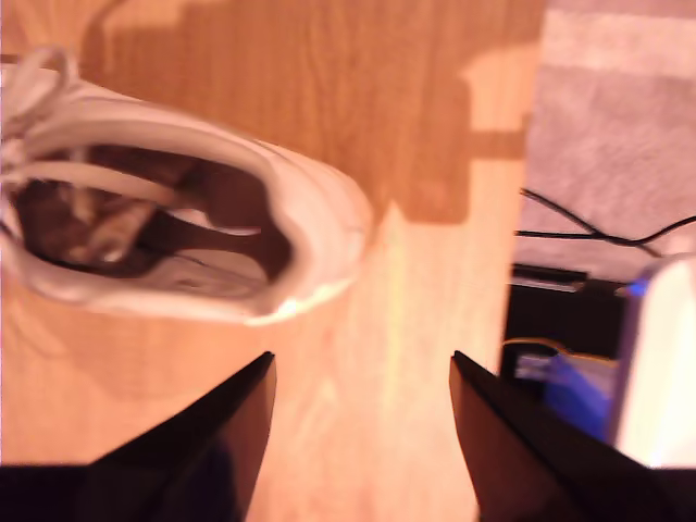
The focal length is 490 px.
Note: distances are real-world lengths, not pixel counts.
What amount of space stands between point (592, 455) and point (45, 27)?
326 millimetres

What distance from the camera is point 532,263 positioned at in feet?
3.299

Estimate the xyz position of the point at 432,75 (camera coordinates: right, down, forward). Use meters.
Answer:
(0.040, -0.094, 0.252)

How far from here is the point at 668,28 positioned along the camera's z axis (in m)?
0.915

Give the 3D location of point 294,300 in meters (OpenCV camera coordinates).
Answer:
(-0.023, 0.015, 0.186)

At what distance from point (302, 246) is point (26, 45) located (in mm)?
223

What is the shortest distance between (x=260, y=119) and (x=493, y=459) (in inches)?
8.45

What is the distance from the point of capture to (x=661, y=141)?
943 millimetres

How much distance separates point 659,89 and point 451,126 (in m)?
0.890

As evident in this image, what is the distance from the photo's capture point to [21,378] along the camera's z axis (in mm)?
296

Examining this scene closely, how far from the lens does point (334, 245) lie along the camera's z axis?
0.633ft

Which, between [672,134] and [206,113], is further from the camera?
[672,134]

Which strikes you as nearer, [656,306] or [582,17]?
[656,306]

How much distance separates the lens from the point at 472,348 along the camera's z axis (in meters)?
0.266

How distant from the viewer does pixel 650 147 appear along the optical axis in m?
0.947

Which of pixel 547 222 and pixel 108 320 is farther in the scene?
pixel 547 222

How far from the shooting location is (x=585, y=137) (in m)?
0.962
